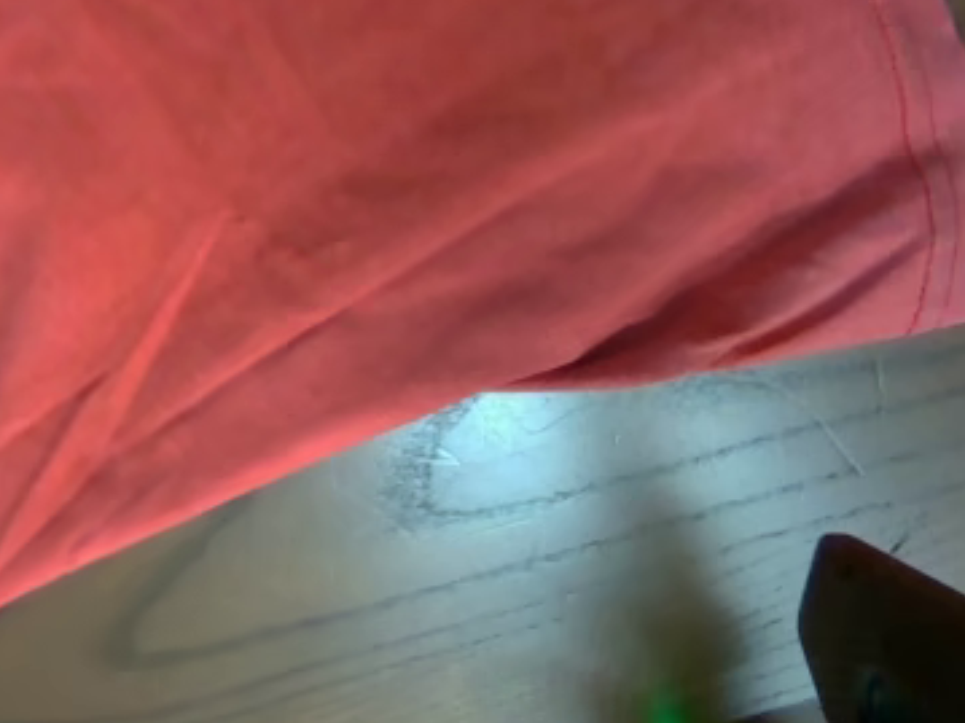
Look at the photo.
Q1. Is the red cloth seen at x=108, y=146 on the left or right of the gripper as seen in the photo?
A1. I'd say left.

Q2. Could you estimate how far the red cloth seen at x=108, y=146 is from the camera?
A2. It's about 24.6 centimetres away.

